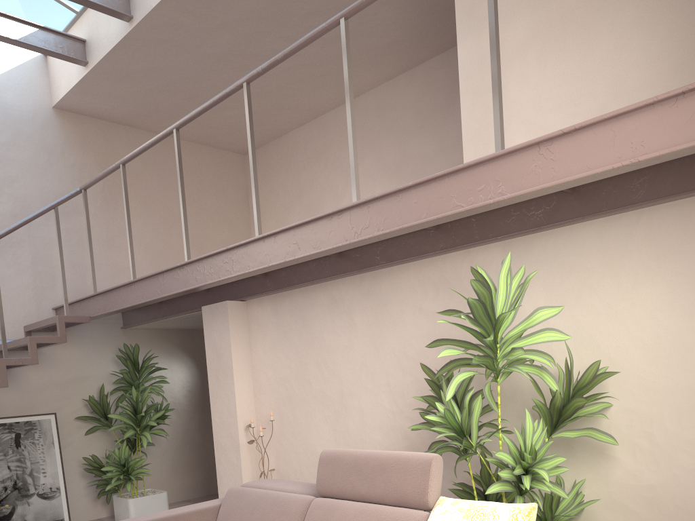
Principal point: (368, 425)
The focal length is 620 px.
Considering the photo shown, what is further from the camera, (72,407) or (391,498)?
(72,407)

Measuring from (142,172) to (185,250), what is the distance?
3198 mm

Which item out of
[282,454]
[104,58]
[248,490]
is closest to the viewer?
[248,490]

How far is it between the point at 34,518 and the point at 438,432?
474 cm

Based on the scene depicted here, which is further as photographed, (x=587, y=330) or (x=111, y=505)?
(x=111, y=505)

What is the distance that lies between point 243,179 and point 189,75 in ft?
6.91

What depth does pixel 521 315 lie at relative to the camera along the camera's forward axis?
135 inches

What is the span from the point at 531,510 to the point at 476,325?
857 millimetres

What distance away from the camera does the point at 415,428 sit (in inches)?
134

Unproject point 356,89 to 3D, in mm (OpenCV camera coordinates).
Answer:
(-120, -3443, 6309)

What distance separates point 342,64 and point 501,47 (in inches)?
113

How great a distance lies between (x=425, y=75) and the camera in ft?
19.2

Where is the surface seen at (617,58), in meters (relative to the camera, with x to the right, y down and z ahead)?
(1.22, -1.80, 3.02)

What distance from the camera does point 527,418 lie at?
285 cm

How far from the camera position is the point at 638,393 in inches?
119

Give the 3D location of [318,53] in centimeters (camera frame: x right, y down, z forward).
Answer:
(-45, -336, 556)

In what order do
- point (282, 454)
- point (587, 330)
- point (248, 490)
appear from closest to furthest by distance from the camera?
point (587, 330) → point (248, 490) → point (282, 454)

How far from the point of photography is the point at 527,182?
256 centimetres

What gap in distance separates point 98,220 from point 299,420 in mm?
3621

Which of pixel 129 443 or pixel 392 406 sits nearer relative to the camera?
pixel 392 406

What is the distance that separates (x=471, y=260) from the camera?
3.61 metres

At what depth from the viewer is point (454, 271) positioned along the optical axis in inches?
146

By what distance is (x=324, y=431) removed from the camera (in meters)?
4.67
